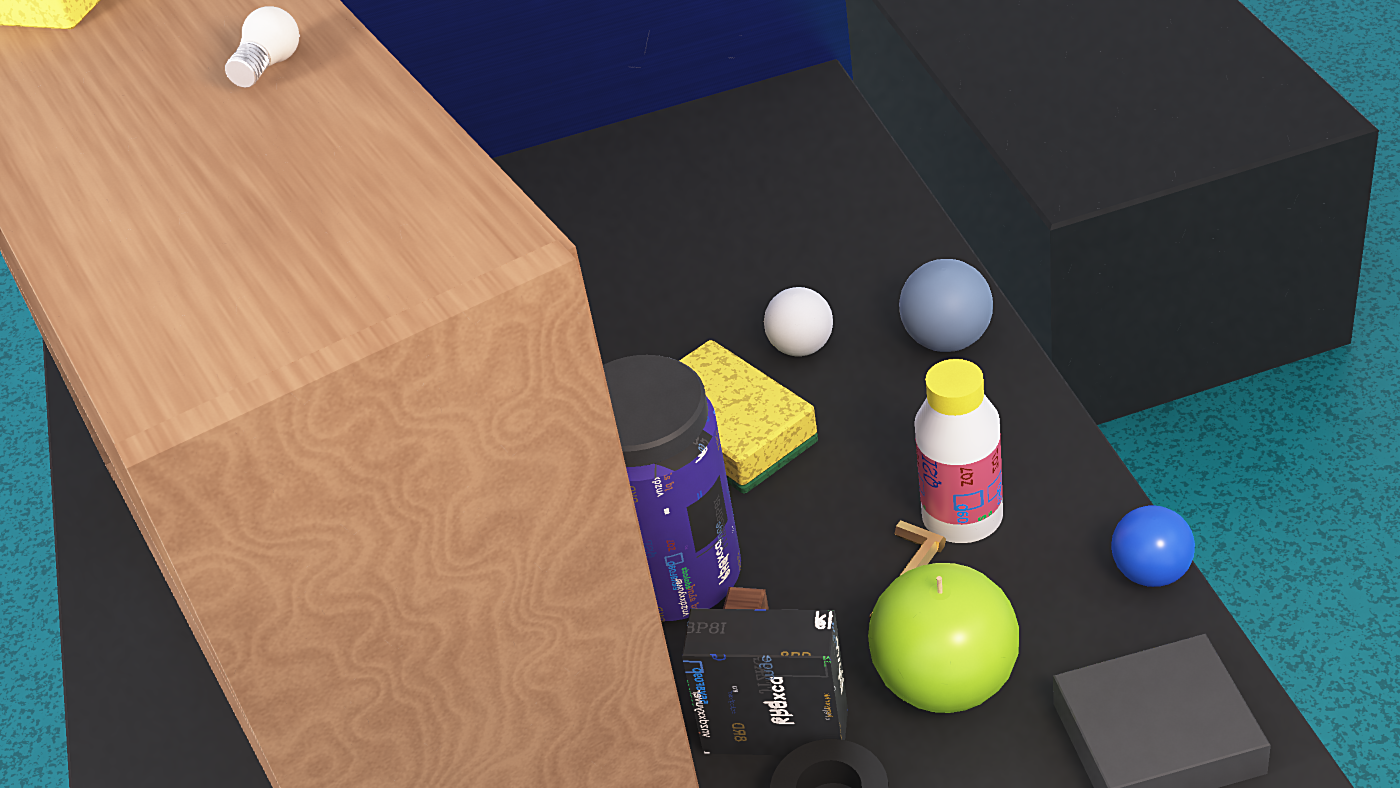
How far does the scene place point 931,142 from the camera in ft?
7.241

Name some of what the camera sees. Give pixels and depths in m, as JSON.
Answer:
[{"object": "ball", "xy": [1153, 546], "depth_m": 0.970}, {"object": "jar", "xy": [675, 481], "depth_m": 0.952}]

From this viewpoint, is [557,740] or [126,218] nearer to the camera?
[126,218]

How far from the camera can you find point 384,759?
747mm

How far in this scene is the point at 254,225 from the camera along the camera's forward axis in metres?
0.699

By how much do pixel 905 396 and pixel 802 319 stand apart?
0.078 m

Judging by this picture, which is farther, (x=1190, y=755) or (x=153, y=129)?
(x=1190, y=755)

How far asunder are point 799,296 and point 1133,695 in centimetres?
34.4

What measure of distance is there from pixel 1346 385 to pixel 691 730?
1.362 meters

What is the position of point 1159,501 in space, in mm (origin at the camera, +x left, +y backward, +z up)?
(-493, -2016, -115)

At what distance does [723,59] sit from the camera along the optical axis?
4.539 ft

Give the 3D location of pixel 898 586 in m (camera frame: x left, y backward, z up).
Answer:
(-0.099, -0.939, -0.096)

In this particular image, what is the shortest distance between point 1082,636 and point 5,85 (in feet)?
1.928

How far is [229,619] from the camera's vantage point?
66.5 cm

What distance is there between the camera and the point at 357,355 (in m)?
0.634

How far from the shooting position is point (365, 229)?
687mm

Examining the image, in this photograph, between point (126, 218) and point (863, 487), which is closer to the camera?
point (126, 218)

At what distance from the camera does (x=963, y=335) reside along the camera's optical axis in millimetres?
1126
